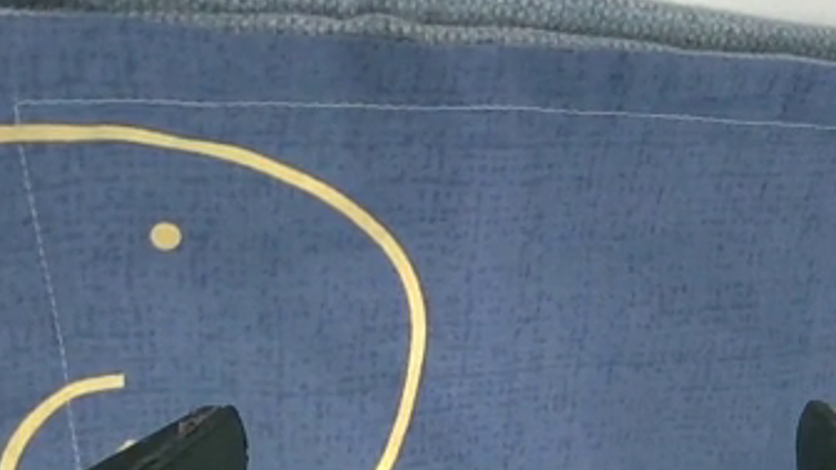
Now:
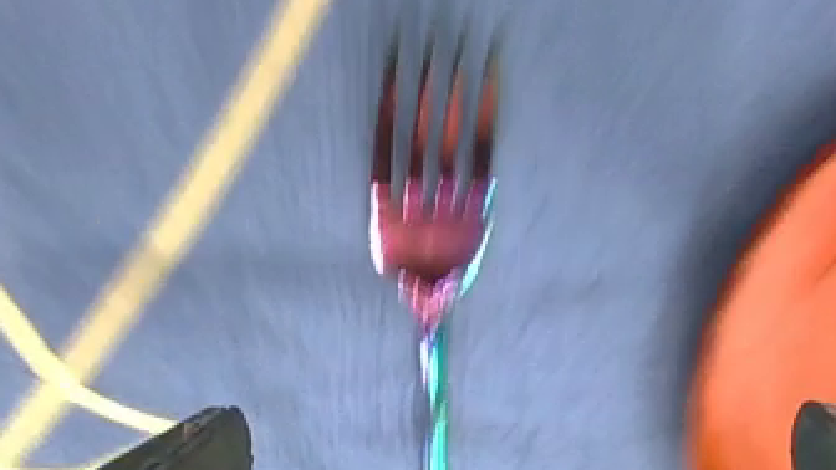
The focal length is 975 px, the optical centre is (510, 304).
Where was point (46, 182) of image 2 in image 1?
out of view
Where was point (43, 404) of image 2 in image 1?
out of view
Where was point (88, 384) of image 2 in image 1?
out of view
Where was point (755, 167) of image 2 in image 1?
out of view
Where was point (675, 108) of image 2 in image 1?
out of view
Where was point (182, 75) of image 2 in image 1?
out of view
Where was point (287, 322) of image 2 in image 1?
out of view
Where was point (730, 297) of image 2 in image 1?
out of view
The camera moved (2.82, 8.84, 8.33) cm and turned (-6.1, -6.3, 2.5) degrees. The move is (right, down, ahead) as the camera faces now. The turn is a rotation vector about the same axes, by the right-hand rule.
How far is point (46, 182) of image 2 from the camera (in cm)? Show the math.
In image 1: out of view, so can't triangulate
Depth: about 19.7 cm
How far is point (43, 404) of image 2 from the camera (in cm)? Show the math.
In image 1: out of view, so can't triangulate
Depth: about 21.6 cm
